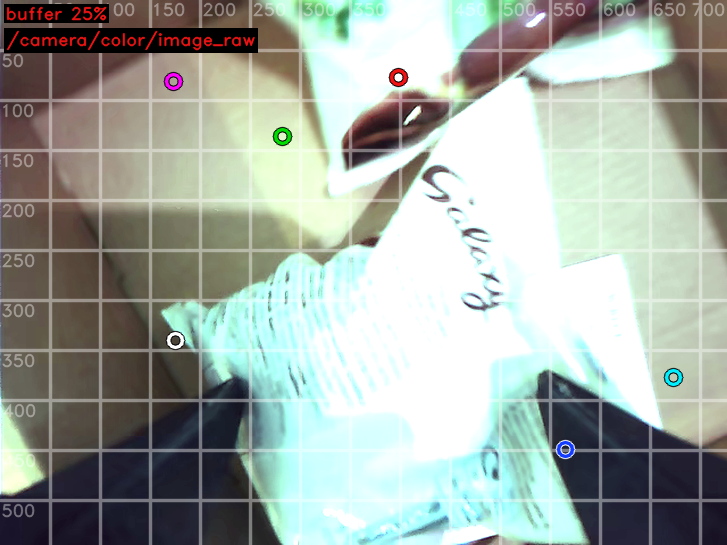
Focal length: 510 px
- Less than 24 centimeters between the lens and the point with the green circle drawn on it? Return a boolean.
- True
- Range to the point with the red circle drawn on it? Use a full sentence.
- The point with the red circle drawn on it is at a depth of 12.6 centimeters.
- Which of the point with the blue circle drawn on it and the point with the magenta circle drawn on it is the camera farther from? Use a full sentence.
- Of the point with the blue circle drawn on it and the point with the magenta circle drawn on it, the more remote from the camera is the point with the magenta circle drawn on it.
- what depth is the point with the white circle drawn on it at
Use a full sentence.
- The point with the white circle drawn on it appears at a camera distance of 16.8 centimeters.
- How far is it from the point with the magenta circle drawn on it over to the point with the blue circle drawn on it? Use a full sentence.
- The point with the magenta circle drawn on it and the point with the blue circle drawn on it sit about 15.2 centimeters from each other.
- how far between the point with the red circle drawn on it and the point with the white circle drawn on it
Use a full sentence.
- Straight-line distance, the point with the red circle drawn on it to the point with the white circle drawn on it: 10.7 centimeters.
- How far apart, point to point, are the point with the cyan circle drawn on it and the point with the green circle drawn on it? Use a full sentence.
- The vector from the point with the cyan circle drawn on it to the point with the green circle drawn on it has a length of 14.6 centimeters.
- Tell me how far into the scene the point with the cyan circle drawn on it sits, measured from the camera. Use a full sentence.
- The estimated depth of the point with the cyan circle drawn on it from the camera is 16.6 centimeters.
